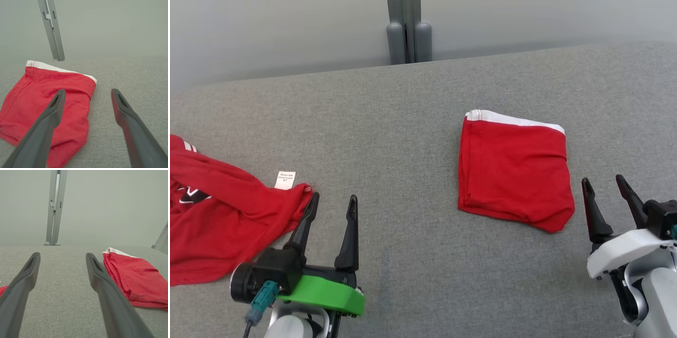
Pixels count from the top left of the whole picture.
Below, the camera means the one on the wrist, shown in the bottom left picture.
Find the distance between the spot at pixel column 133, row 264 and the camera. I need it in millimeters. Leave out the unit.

356

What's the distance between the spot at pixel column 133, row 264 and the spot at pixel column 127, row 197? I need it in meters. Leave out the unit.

0.639

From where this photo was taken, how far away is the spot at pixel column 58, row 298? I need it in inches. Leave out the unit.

9.1

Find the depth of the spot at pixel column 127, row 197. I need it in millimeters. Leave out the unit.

819

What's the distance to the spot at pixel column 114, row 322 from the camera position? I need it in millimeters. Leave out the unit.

62

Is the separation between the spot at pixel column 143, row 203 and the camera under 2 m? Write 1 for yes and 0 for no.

1

